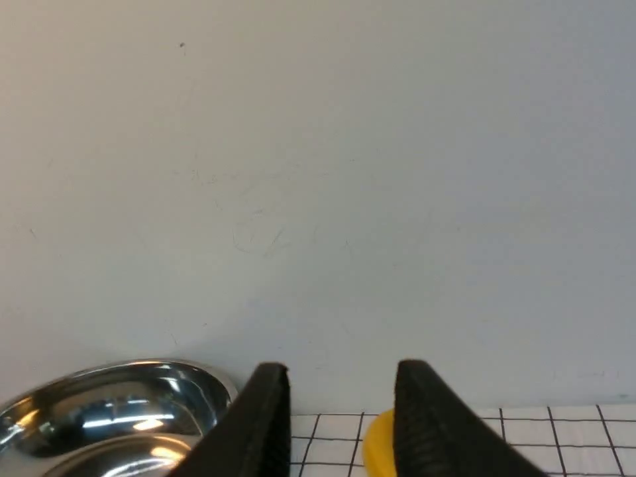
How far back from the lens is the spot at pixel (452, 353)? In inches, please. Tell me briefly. From the viewpoint of this photo, the spot at pixel (452, 353) is 24.9 in away.
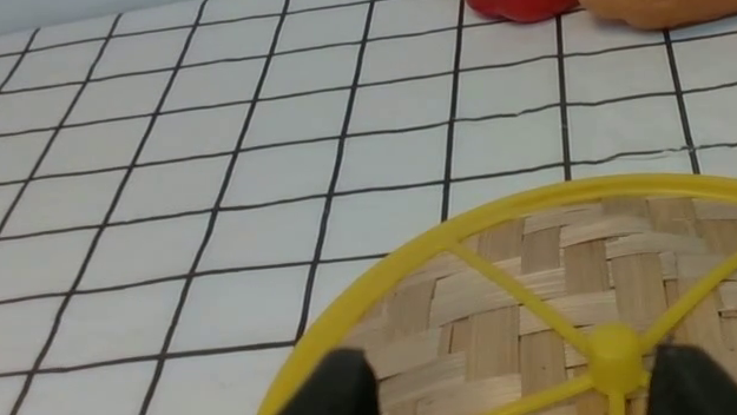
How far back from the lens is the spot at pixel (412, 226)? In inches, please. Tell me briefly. From the viewpoint of this photo, the spot at pixel (412, 226) is 15.8 in away.
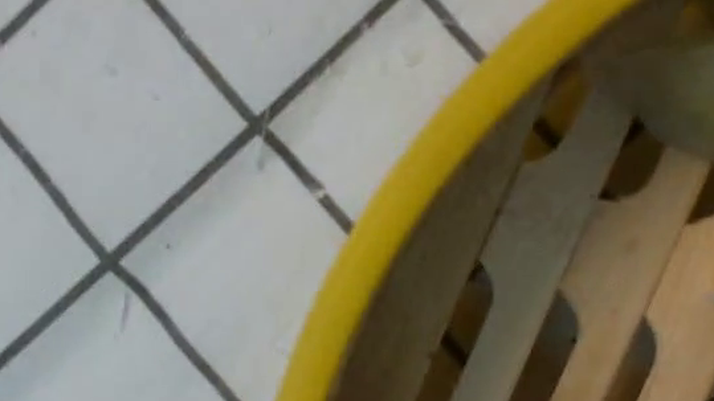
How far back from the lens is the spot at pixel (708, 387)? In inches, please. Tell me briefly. From the viewpoint of this photo, the spot at pixel (708, 387) is 7.7 in away.
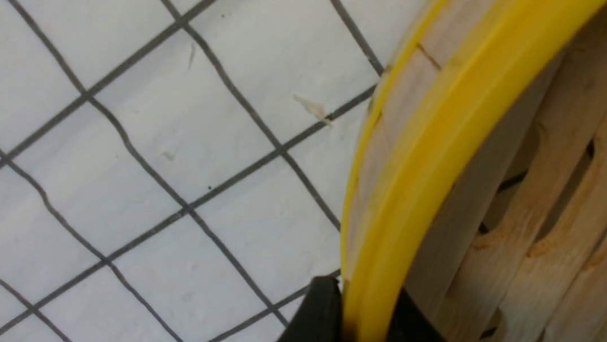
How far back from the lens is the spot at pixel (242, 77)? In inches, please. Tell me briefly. From the viewpoint of this photo, the spot at pixel (242, 77) is 6.1 in away.
